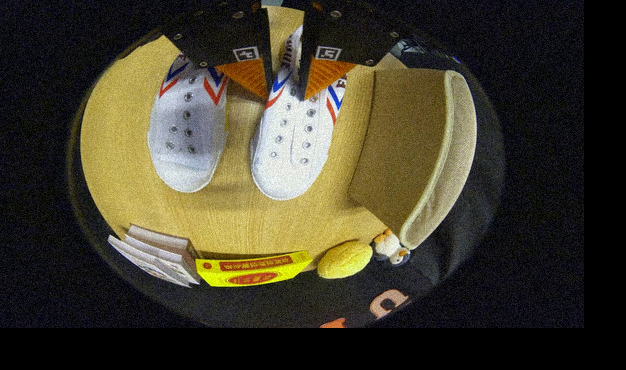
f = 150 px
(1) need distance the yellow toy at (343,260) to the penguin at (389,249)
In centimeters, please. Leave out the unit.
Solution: 28.5
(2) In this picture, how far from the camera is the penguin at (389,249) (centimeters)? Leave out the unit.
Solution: 36.9
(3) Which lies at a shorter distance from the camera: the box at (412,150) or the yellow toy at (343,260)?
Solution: box
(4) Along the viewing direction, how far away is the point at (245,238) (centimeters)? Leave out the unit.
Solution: 24.7
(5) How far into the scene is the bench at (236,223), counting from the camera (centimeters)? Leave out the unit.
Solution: 22.4
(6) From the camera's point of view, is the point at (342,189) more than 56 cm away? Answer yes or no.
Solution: No
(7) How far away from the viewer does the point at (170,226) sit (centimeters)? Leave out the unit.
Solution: 18.9
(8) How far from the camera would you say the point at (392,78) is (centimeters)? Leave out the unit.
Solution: 15.0
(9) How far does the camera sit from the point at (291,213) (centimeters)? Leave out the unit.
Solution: 24.7
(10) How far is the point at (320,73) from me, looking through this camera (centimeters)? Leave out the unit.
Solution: 9.1
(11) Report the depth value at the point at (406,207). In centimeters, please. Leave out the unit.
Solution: 13.5
